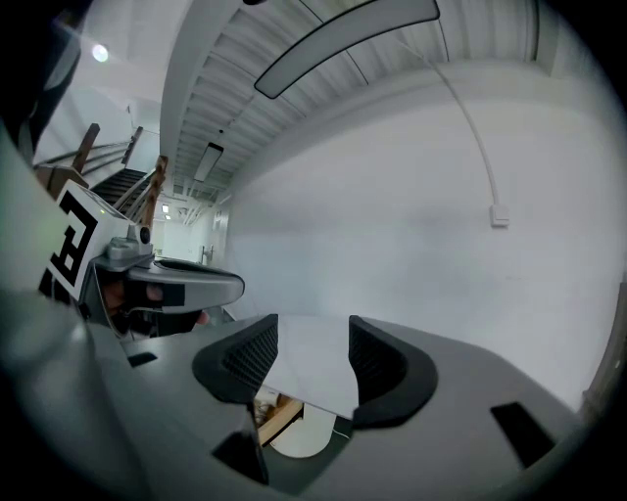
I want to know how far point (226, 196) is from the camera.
100 in

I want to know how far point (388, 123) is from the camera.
29 in

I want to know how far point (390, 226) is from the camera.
28 in

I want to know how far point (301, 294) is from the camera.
42 in

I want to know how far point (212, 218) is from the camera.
122 in

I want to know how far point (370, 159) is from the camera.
32 in

